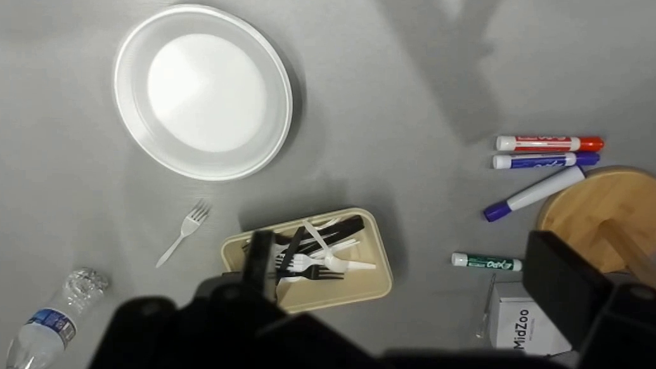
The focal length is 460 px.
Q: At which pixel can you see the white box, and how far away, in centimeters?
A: 527,325, 68.9 centimeters
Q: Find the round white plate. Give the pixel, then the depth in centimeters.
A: 206,92, 58.0 centimeters
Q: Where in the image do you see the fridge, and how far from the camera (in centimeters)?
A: No fridge in view, so I can't say.
